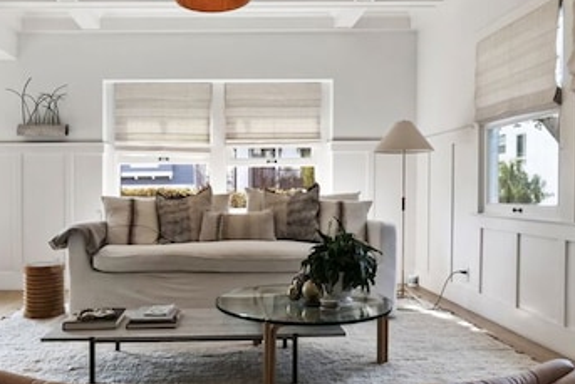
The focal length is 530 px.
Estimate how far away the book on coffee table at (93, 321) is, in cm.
273.6
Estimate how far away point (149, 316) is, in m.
2.760
